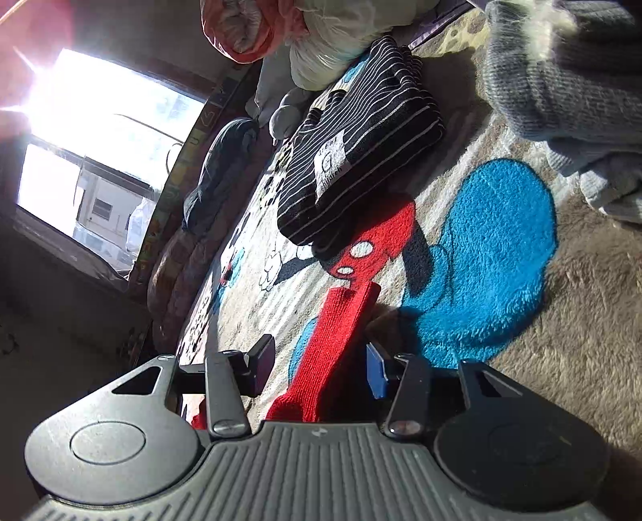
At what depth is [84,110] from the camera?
4.050 ft

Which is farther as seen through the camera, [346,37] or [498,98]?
[346,37]

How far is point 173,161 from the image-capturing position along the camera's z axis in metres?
1.485

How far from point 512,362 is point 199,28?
185.3 centimetres

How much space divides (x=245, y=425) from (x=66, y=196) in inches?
87.64

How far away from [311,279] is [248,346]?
0.146 metres

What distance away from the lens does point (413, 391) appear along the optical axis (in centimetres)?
7.3

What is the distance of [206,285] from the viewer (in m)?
1.080

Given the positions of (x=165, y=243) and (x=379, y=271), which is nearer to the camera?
(x=379, y=271)

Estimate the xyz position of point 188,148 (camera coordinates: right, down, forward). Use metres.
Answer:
(-0.698, -0.666, 1.433)

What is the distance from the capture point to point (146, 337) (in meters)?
1.783

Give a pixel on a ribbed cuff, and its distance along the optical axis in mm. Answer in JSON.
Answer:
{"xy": [333, 345], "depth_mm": 136}

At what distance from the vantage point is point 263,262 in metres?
0.460

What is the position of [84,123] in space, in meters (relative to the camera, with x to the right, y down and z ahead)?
(-1.452, -0.922, 1.275)

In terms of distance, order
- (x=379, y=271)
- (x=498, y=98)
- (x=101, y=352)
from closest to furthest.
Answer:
(x=498, y=98) < (x=379, y=271) < (x=101, y=352)

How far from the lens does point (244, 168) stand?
1.132 meters

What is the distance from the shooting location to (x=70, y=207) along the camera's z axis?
1476 mm

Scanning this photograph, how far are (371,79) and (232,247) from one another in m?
0.694
